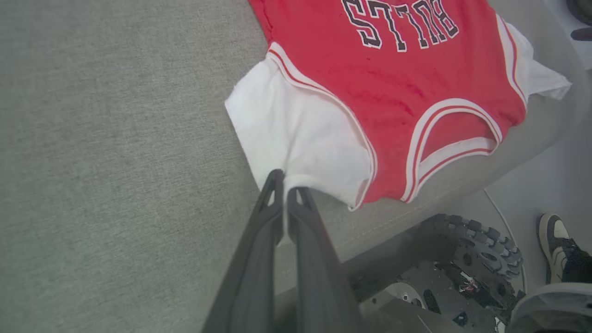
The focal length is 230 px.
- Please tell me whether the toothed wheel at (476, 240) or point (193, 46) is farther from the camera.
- The toothed wheel at (476, 240).
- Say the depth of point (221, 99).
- About 18.2 centimeters.
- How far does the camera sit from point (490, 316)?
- About 45.3 centimeters.
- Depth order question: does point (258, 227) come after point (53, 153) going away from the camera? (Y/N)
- N.
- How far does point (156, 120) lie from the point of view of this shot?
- About 16.6 centimeters.
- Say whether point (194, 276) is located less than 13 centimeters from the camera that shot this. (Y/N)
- N.
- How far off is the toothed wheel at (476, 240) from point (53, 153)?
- About 63.7 centimeters.
